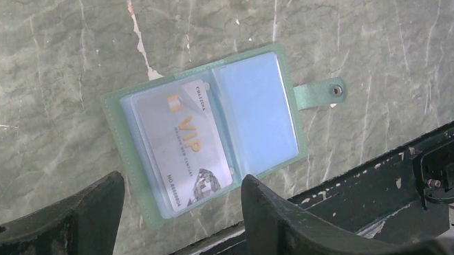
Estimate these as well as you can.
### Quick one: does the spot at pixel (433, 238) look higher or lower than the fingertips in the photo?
Lower

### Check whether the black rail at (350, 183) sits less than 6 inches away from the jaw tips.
Nope

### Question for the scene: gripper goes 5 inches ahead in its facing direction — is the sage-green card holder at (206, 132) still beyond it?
Nope

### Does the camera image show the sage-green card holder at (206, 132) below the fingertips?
Nope

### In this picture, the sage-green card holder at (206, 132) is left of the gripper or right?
Right

